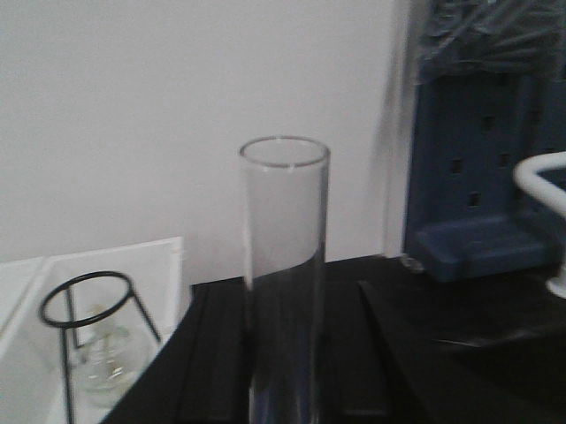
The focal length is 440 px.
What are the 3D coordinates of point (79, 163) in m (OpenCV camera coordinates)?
(-0.254, -0.045, 0.548)

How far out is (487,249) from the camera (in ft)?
1.93

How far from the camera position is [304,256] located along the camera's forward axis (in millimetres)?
95

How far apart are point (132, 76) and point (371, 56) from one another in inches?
11.67

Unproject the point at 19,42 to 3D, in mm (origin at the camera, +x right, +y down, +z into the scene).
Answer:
(-291, -174, 485)

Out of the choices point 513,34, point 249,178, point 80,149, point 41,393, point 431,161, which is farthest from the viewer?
point 431,161

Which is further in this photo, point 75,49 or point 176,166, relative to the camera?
point 176,166

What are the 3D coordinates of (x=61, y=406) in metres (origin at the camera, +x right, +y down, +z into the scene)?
(-0.213, 0.199, 0.423)

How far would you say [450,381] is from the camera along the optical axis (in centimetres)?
6.9

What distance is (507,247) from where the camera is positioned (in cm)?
59.1

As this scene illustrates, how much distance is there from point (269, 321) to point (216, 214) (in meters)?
0.52

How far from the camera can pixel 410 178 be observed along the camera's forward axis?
0.62 metres

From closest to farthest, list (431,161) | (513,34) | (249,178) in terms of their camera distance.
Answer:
(249,178), (513,34), (431,161)

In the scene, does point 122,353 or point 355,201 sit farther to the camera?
point 355,201

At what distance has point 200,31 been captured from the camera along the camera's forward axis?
0.51 m

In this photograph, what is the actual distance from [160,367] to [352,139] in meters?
0.55

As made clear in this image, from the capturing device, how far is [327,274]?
0.65m

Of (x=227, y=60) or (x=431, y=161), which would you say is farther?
(x=431, y=161)

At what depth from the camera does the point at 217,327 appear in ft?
0.29

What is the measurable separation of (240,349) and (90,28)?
0.51m

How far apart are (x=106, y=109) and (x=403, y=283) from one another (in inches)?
17.60

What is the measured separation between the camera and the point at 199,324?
0.09 meters
